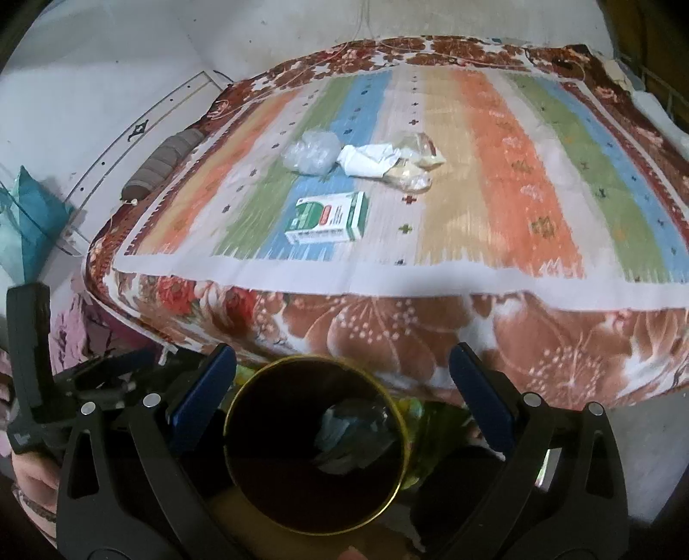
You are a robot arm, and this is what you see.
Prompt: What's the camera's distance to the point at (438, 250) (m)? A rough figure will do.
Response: Estimated at 0.28 meters.

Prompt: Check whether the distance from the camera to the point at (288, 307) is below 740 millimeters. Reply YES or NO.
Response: YES

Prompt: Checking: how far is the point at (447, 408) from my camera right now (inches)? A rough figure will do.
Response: I'd say 18 inches.

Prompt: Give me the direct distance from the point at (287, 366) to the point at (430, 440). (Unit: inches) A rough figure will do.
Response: Roughly 14 inches.

